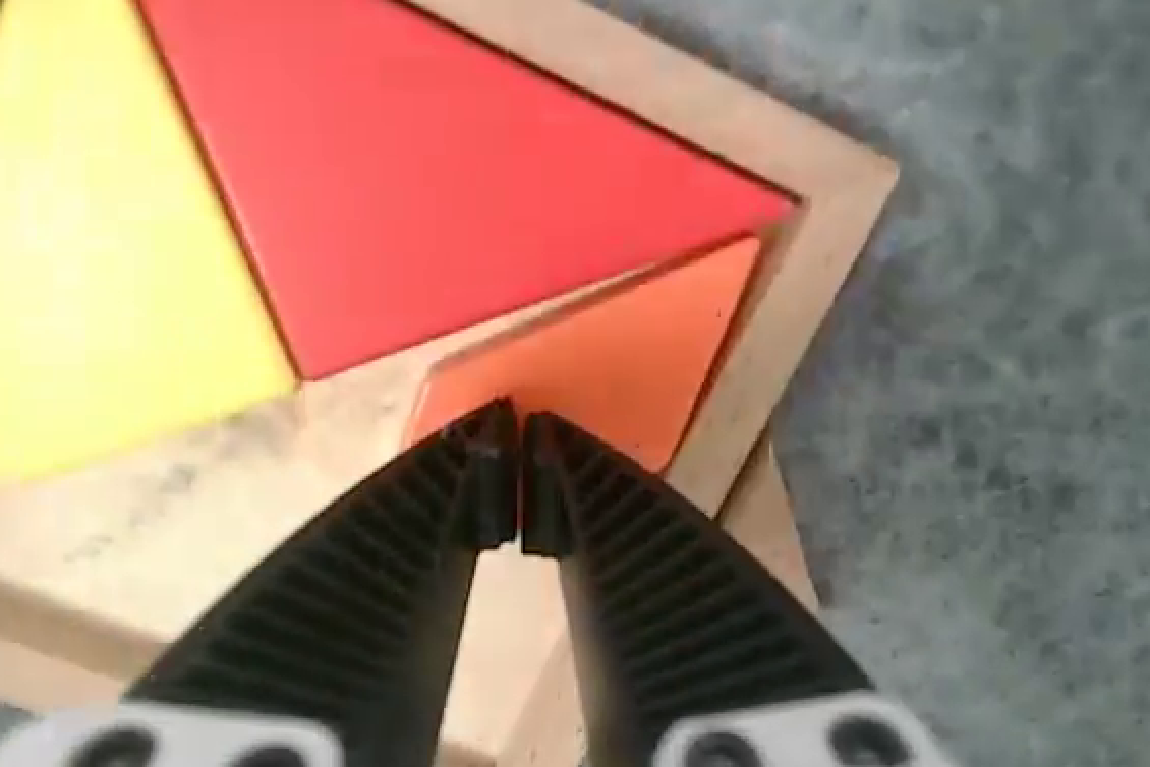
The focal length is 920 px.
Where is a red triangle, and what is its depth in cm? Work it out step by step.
Position in the image: (414, 163)
Edge pixels: (285, 338), (440, 25)
Apparent span = √((440 - 285)² + (338 - 25)²) = 349 px
Real span ≈ 4.5 cm
Depth = focal length · real span / apparent span = 920 · 4.5 / 349 = 11.9 cm
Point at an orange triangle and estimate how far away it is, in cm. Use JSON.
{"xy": [636, 365], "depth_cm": 12.6}
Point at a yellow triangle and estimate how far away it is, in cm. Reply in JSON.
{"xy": [88, 247], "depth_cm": 11.5}
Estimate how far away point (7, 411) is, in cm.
11.9
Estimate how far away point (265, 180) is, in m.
0.12
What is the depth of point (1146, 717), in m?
0.15
